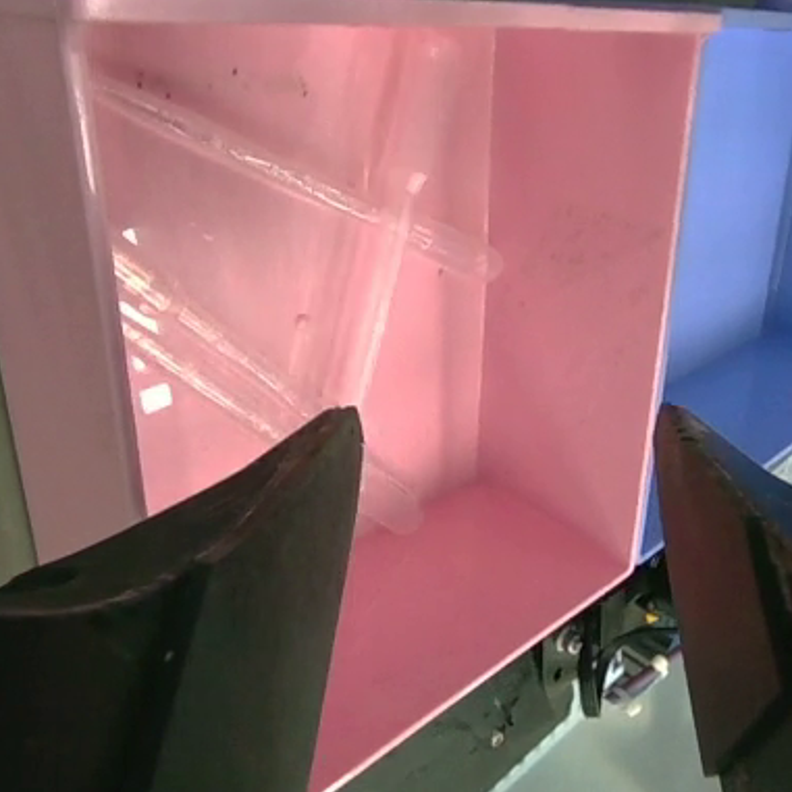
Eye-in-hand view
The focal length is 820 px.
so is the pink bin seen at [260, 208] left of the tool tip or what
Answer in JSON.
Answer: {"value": true}
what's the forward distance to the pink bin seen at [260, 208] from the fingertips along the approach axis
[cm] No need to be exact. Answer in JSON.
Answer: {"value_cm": 7}
